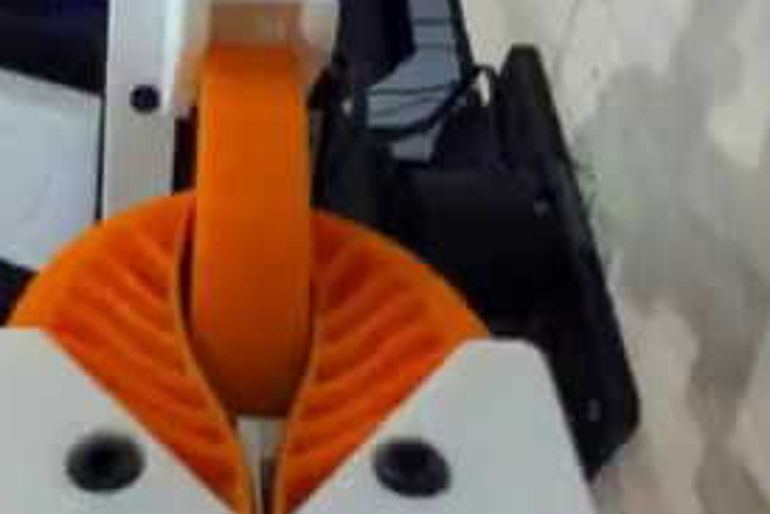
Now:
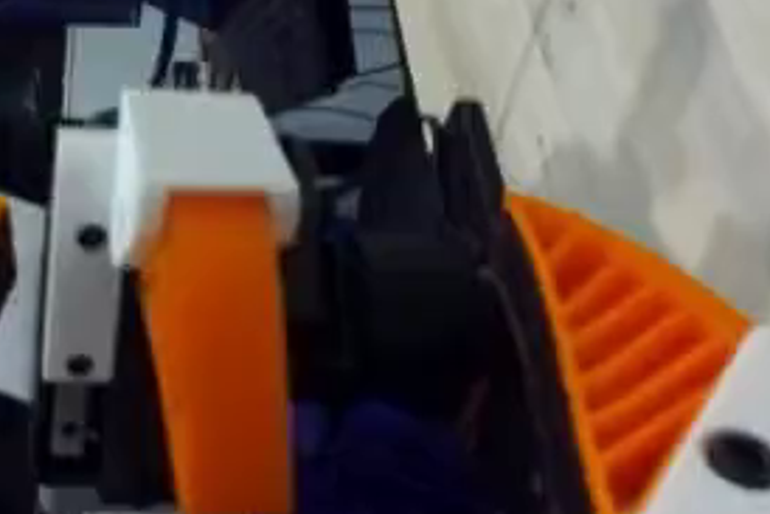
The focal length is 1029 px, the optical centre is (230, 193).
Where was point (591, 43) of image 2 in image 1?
out of view
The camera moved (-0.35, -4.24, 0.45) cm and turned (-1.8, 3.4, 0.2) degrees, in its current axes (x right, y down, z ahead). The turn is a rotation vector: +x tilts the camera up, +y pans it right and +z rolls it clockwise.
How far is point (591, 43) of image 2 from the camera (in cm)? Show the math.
Same point in image 1: out of view, so can't triangulate
Depth ≈ 38.7 cm
